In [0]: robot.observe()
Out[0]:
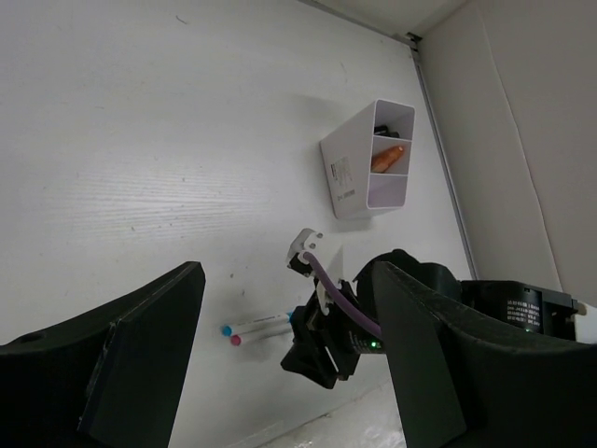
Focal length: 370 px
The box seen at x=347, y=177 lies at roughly 56.5 cm from the camera.
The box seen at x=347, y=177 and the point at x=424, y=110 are 41.0 cm apart.
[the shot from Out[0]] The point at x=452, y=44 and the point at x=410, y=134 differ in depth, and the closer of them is the point at x=410, y=134.
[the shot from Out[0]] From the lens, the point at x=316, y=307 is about 35.8 cm away.
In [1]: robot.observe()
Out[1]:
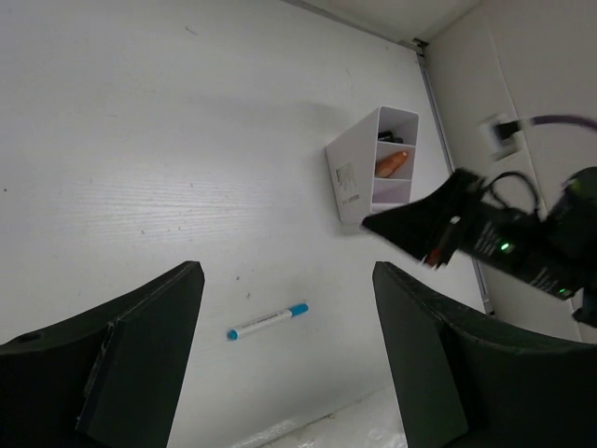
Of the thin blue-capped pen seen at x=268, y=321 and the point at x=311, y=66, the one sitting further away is the point at x=311, y=66.
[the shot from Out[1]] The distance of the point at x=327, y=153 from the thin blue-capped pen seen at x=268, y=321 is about 30.2 cm.
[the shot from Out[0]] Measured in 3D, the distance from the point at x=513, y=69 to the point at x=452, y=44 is 17.0 cm.
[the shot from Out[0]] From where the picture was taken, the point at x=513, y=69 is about 76.5 cm away.
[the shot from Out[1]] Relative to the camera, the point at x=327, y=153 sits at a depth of 62.6 cm.
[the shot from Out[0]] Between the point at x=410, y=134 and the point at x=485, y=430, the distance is 56.5 cm.
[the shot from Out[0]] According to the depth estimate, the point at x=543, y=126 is 72.8 cm from the camera.
